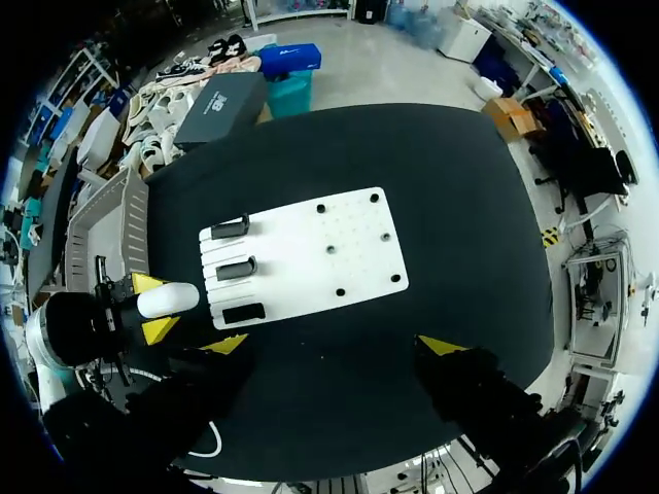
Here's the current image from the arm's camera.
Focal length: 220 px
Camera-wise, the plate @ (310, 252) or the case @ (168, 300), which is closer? The case.
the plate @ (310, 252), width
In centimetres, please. 15.9 centimetres.
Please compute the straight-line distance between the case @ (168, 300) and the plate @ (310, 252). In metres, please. 0.204 metres.
